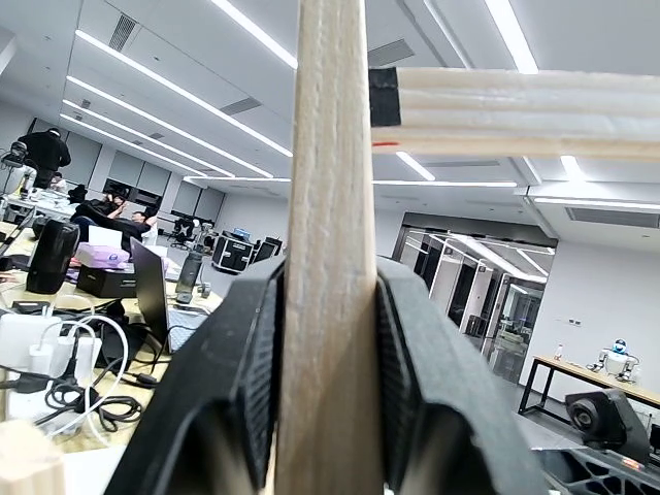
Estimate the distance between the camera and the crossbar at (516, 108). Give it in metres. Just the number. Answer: 0.132
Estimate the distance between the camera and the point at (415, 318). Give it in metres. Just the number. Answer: 0.062
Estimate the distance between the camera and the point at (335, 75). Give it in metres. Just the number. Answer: 0.098
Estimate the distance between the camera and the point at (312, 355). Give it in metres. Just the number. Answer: 0.071
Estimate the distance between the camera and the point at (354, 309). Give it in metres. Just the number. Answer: 0.074
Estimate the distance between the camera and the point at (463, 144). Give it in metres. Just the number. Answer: 0.129
